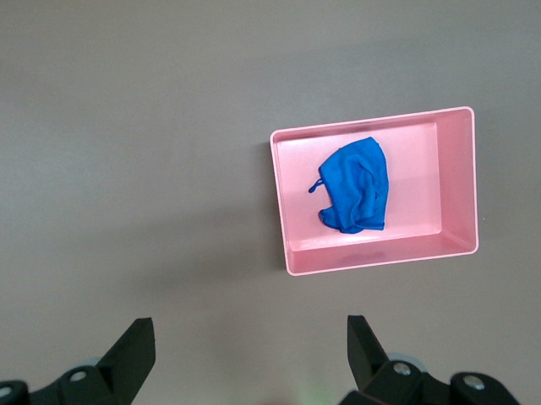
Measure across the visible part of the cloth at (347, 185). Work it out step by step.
Real size ~ 15.9 cm
Edges: (343, 147), (354, 233)
Apparent size = sqrt((354 - 343)**2 + (233 - 147)**2) = 87 px
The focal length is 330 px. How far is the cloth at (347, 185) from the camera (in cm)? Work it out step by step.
Distance from the camera = focal length * real size / apparent size = 330 * 15.9 / 87 = 60.3 cm
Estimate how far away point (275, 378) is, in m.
0.684
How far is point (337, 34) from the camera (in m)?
0.575
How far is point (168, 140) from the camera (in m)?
0.607
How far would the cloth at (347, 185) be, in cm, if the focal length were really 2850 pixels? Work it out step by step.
Distance from the camera = focal length * real size / apparent size = 2850 * 15.9 / 87 = 520.9 cm
